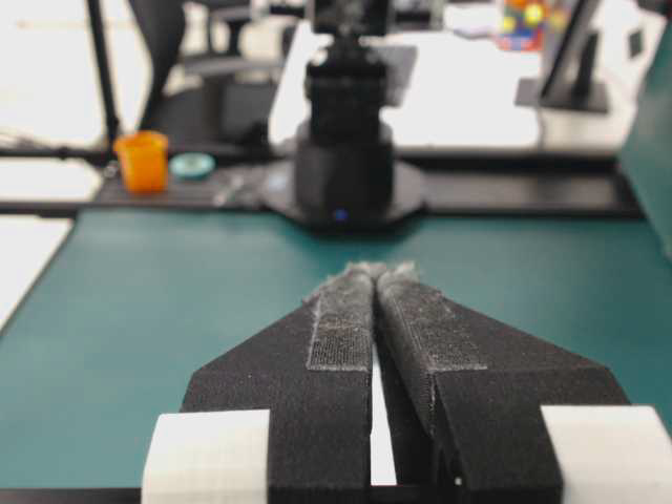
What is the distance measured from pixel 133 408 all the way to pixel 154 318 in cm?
12.3

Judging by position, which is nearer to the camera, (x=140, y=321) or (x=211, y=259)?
(x=140, y=321)

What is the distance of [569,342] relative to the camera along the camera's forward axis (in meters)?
0.63

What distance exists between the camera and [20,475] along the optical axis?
47.9cm

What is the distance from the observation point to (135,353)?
59.9 centimetres

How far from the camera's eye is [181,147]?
1.00 meters

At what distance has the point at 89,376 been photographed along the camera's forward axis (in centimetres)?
57.1

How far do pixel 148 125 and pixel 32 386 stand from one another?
24.88 inches

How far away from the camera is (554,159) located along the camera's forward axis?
99.6cm

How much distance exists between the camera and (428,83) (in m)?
1.27

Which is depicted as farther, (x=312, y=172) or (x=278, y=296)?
(x=312, y=172)

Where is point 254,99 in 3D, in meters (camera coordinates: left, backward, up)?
(0.138, -1.228, 0.293)

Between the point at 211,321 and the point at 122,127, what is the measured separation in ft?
1.89

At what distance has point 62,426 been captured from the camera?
0.52m

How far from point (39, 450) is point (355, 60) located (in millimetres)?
480

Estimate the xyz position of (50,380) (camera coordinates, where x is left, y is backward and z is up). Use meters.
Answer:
(0.233, -0.566, -0.099)

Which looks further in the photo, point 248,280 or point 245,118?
point 245,118

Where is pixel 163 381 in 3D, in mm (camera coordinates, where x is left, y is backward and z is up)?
(140, -569, -100)

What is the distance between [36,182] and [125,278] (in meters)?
0.30

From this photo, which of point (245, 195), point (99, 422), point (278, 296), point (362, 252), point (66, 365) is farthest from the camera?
point (245, 195)

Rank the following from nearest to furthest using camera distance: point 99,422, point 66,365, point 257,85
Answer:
point 99,422 → point 66,365 → point 257,85

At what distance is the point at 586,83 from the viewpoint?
1.25m

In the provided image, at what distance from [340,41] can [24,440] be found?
1.601 ft
